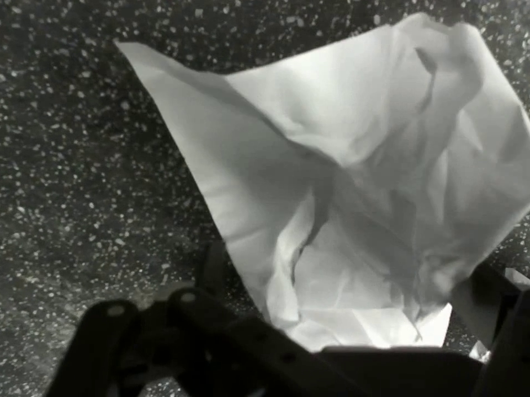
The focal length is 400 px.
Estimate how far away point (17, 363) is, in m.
0.234
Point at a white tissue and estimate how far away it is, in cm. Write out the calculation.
Position in the image: (361, 148)
Endpoints: (218, 227), (504, 77)
Apparent size = √((504 - 218)² + (227 - 77)²) = 323 px
Physical size ≈ 13.1 cm
Depth = focal length × physical size / apparent size = 400 × 13.1 / 323 = 16.2 cm
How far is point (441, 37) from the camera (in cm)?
15.0
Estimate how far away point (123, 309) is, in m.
0.104
